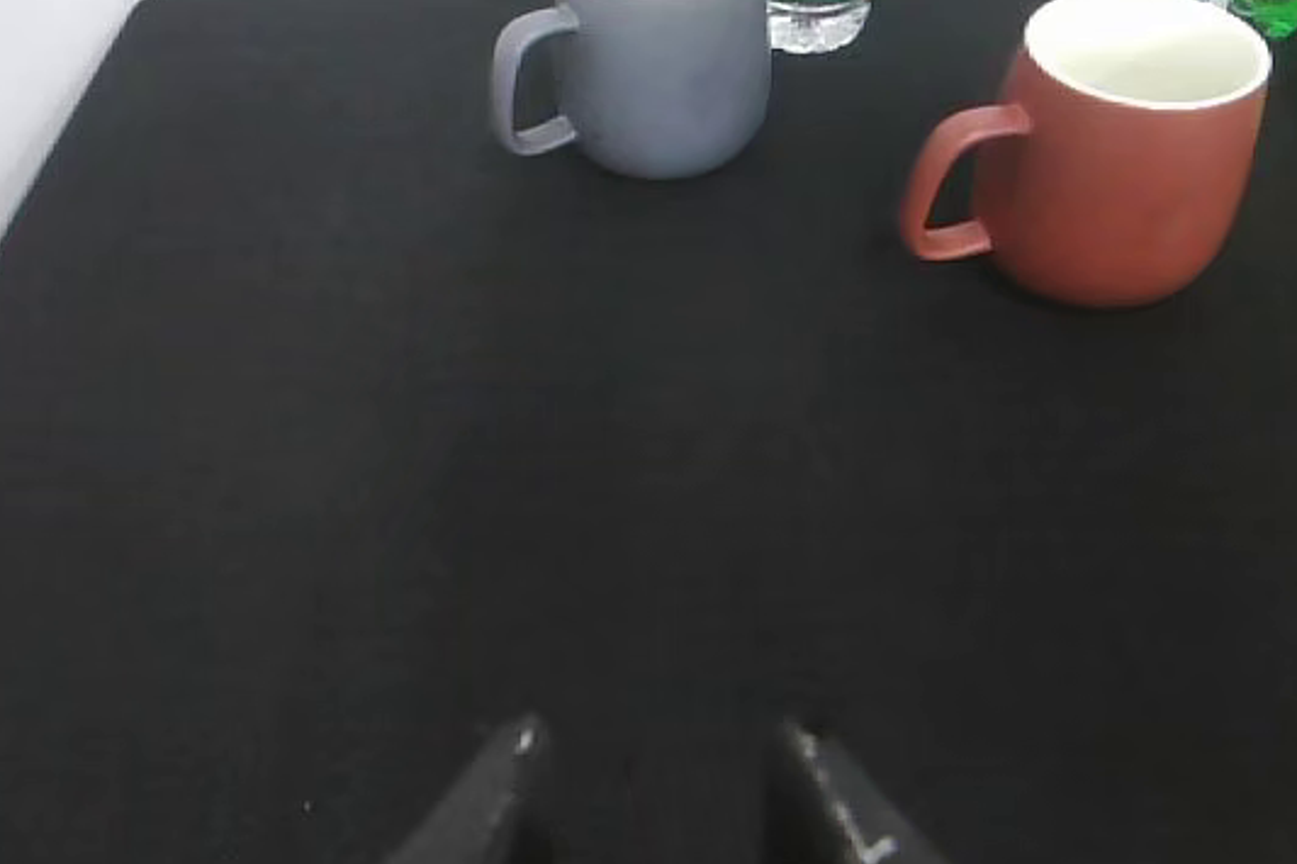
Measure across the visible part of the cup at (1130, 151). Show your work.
Actual span ≈ 9.0 cm
Edges: (987, 107), (1245, 187)
Span in the image = √((1245 − 987)² + (187 − 107)²) = 270 px
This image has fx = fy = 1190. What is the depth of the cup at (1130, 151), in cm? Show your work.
Depth = focal length × actual span / span in the image = 1190 × 9.0 / 270 = 39.7 cm
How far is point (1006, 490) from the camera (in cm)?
37.4
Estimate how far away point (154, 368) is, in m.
0.426
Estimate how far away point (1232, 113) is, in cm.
37.9
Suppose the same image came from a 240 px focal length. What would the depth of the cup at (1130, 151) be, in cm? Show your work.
Depth = focal length × actual span / span in the image = 240 × 9.0 / 270 = 8.0 cm
